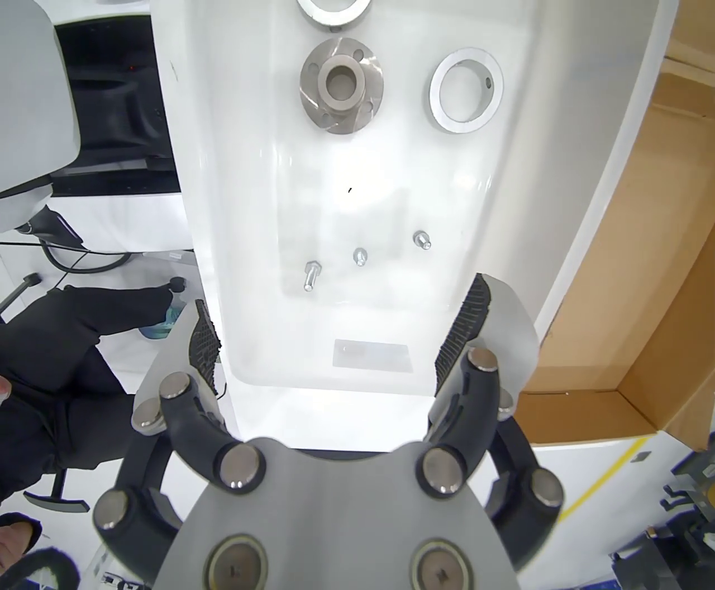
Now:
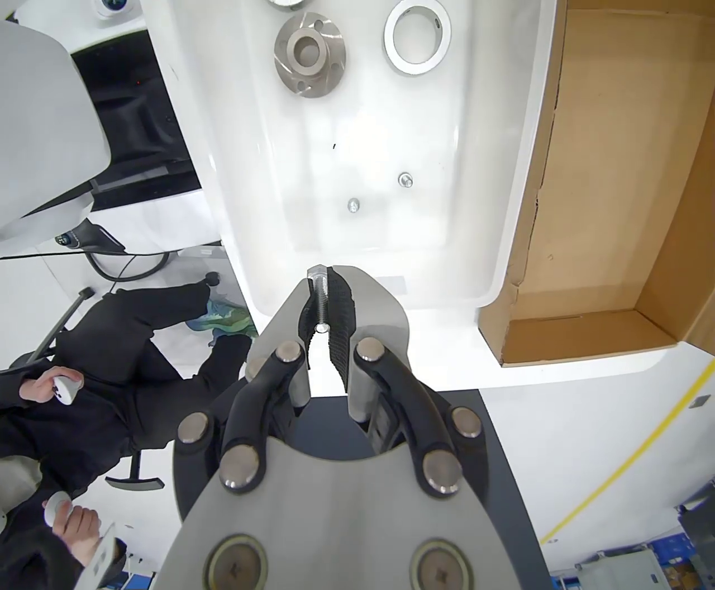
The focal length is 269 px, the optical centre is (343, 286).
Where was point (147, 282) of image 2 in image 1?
[102, 278]
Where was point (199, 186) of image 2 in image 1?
[178, 190]
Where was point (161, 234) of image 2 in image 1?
[127, 234]
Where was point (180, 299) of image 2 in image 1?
[137, 303]
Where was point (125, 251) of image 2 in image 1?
[82, 245]
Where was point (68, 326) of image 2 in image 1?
[5, 316]
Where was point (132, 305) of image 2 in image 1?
[80, 306]
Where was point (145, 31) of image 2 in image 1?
[147, 17]
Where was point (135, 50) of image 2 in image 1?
[133, 34]
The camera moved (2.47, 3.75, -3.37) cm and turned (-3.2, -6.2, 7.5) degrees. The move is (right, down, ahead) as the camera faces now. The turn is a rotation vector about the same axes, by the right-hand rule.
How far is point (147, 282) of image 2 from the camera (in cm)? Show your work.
In image 1: (102, 278)
Lens distortion: small
Without the rotation = (102, 278) rotated by (3.2, 6.2, -7.5) degrees = (150, 291)
Shift in y = 291 - 282 = 9 px, too small to triangulate
Estimated depth ≈ 109.0 cm
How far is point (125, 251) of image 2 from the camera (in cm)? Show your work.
In image 1: (82, 245)
Lens distortion: too large to triangulate
Estimated depth ≈ 68.4 cm
